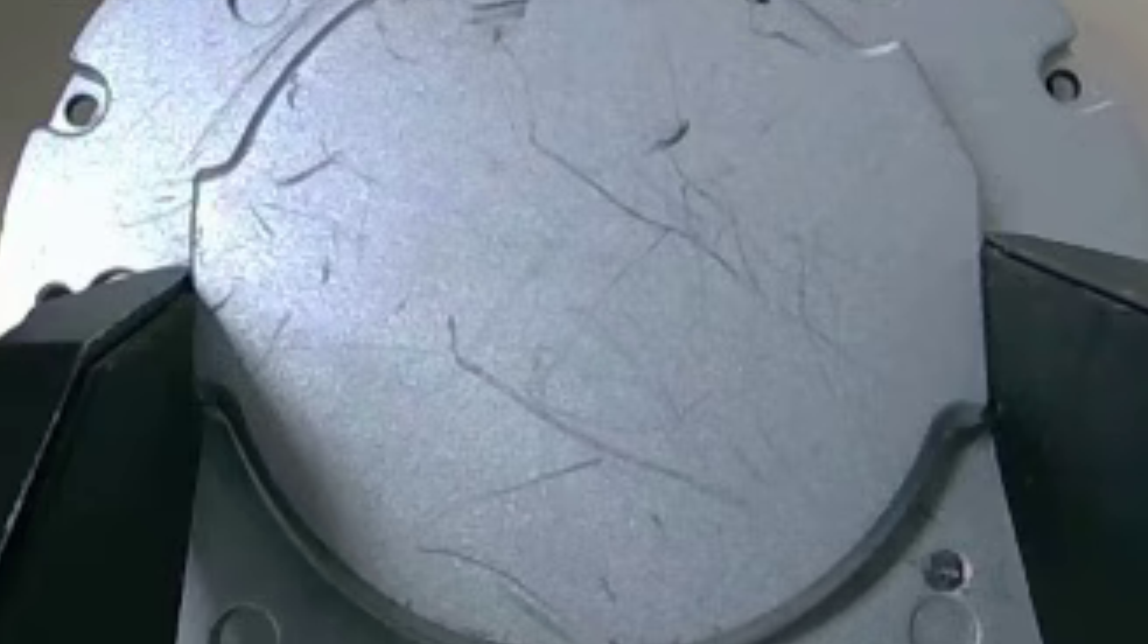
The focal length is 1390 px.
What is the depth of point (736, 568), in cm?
9.1
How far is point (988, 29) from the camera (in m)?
0.101
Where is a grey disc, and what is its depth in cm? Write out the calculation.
Pixel: (575, 131)
Edge pixels: (7, 213), (984, 446)
Size in the image = sqrt((984 - 7)^2 + (446 - 213)^2) = 1004 px
True size: about 7.0 cm
Depth = focal length * true size / size in the image = 1390 * 7.0 / 1004 = 9.7 cm
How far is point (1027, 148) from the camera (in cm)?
9.9
